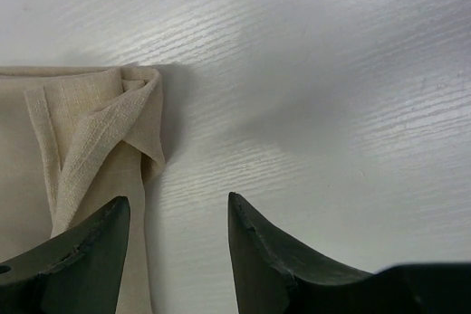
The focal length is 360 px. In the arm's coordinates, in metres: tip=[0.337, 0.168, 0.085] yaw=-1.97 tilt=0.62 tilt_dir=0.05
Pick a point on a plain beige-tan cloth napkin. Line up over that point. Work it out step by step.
Plain beige-tan cloth napkin: pixel (16, 150)
Where the gripper would land: (212, 159)
Gap right in the picture ≈ -0.130 m
Gap up in the picture ≈ -0.003 m
Picture right, in the arm's axes = (cos(yaw), sin(yaw)) = (cos(-1.97), sin(-1.97)) = (-0.389, -0.921)
Picture up, in the arm's axes = (-sin(yaw), cos(yaw)) = (0.921, -0.389)
Move = gap right × picture right + gap up × picture up = -0.130 × (-0.389, -0.921) + (-0.003) × (0.921, -0.389) = (0.048, 0.121) m
New position = tip + move = (0.337, 0.168) + (0.048, 0.121) = (0.385, 0.289) m
Distance to move = √(0.048² + 0.121²) = 0.130 m
Lined up already (within 0.02 m)? 0.130 ≥ 0.02, so no
